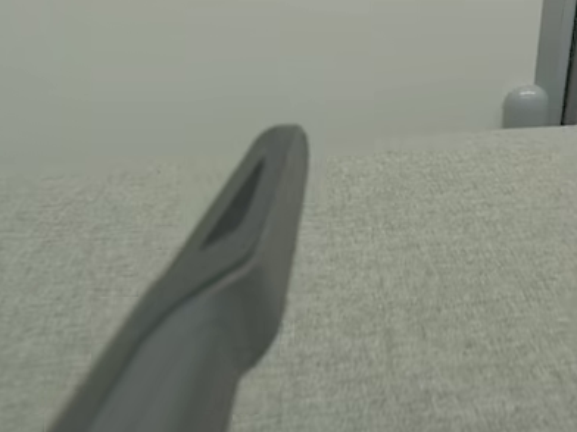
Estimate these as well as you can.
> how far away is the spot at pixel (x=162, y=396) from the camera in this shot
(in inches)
2.8 inches
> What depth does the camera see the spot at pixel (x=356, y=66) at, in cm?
55.7 centimeters
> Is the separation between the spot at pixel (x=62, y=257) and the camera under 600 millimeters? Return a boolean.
True
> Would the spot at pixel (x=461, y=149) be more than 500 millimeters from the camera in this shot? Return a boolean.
False
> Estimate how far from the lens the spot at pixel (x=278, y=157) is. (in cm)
9.6 centimeters
